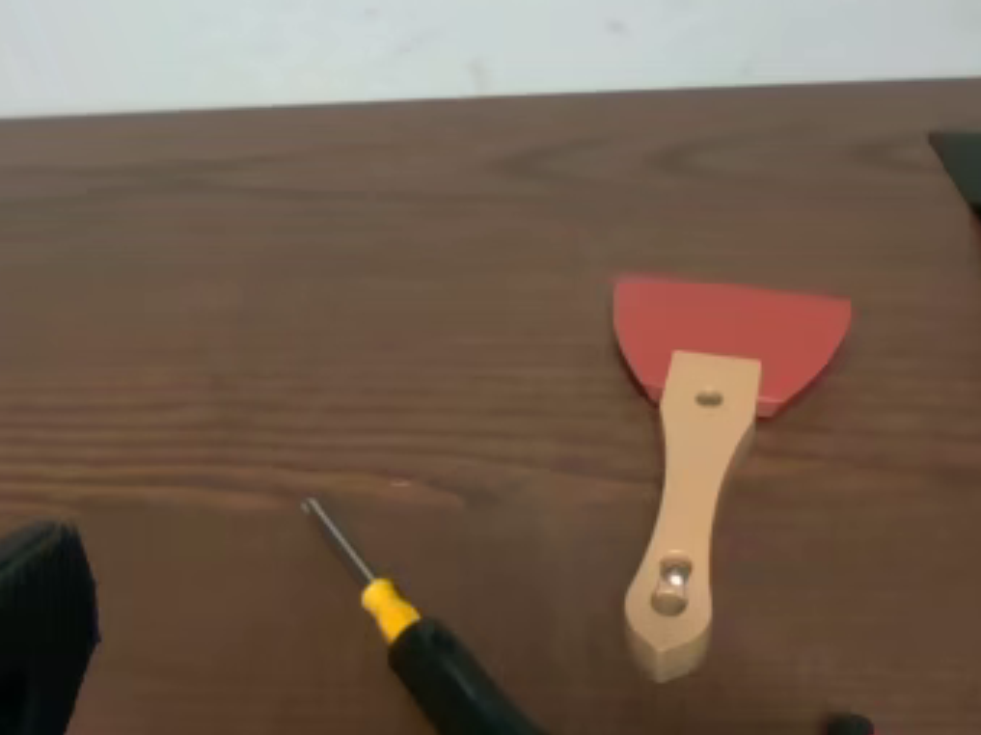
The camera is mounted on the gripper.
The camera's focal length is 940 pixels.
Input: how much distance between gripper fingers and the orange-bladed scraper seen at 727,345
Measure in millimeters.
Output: 276 millimetres
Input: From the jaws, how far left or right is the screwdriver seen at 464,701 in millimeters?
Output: 23 millimetres to the left
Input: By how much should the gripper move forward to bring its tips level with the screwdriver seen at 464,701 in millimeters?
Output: 96 millimetres
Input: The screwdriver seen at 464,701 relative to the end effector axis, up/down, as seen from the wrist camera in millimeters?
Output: 140 millimetres down
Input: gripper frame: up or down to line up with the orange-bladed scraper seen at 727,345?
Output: down
